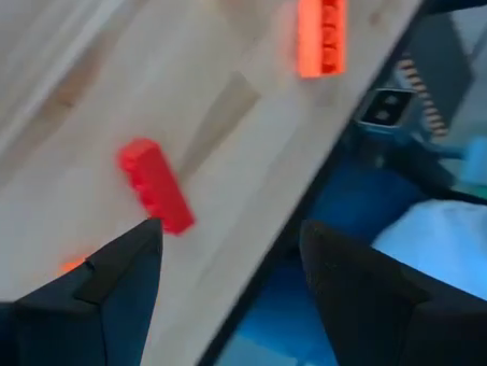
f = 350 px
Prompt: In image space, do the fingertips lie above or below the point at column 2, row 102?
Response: below

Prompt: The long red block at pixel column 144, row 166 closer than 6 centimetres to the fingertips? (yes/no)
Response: no

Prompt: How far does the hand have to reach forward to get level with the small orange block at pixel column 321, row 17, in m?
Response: ~0.211 metres

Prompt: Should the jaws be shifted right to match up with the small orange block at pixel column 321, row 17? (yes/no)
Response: yes

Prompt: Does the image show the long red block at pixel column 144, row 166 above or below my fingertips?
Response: above

